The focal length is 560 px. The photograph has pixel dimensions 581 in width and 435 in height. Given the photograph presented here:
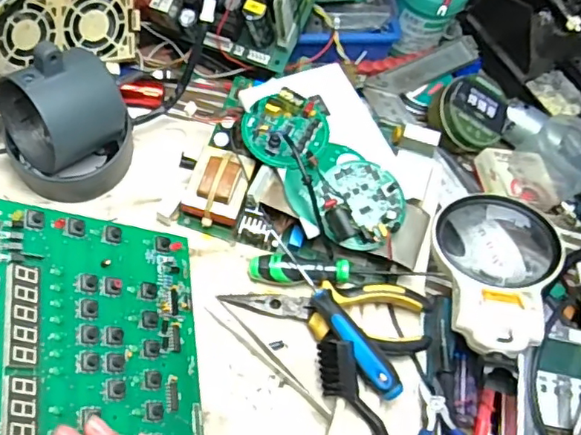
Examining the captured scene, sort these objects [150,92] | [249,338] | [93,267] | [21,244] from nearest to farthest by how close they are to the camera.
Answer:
[21,244], [93,267], [249,338], [150,92]

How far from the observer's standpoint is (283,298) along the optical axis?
0.450 meters

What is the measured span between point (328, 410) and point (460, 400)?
0.104 metres

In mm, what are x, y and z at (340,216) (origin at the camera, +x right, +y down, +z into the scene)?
(35, 0, 436)

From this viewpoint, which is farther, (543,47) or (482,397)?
(543,47)

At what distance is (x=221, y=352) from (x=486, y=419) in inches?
8.06

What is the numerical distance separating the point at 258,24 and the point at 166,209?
173mm

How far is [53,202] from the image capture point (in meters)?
0.464

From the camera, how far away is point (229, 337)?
1.440ft

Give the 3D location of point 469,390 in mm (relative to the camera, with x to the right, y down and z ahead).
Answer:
(133, 134, 451)

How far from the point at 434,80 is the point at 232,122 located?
0.204m

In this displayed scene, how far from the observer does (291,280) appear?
1.479 feet

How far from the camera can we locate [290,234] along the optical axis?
47.0 centimetres

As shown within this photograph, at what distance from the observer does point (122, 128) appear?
1.489 feet

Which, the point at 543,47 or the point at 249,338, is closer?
the point at 249,338

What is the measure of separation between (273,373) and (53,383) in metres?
0.173

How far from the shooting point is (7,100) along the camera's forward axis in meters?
0.424

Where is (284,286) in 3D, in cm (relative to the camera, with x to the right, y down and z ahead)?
(-0.7, 5.8, 46.3)

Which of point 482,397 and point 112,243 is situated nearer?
point 112,243

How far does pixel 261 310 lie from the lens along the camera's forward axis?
0.451 metres

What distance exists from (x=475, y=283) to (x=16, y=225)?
33.5 cm

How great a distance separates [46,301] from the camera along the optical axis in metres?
0.335

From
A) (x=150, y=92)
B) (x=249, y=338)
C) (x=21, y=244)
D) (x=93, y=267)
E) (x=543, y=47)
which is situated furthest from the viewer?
(x=543, y=47)
